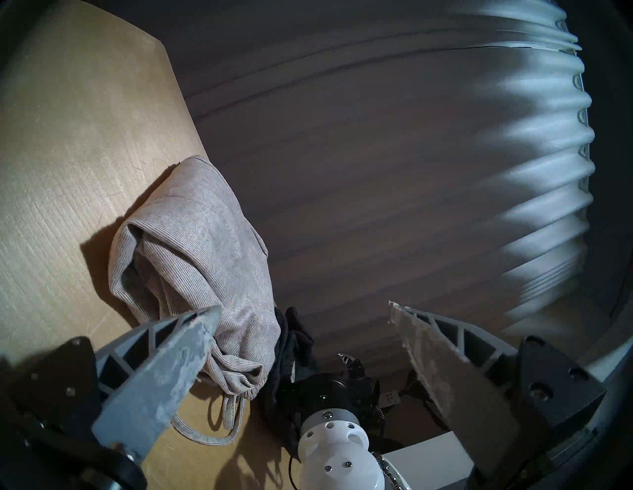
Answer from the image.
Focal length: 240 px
### Would you say the surface at x=320, y=375 is behind the surface at x=181, y=215, depth-wise, from the camera's view? Write 1 for yes and 0 for no.
1

### Would you say the surface at x=382, y=201 is behind the surface at x=290, y=143, depth-wise, from the camera's view? Write 1 for yes and 0 for no.
1

### Would you say the surface at x=323, y=324 is behind the surface at x=349, y=60, depth-wise, from the camera's view? Write 1 for yes and 0 for no.
1

### Say how far the surface at x=349, y=60 is from the surface at x=181, y=215. Answer in cm.
95.4

### How much is the distance from the surface at x=323, y=324 to the surface at x=237, y=27 (cm)?
139.5

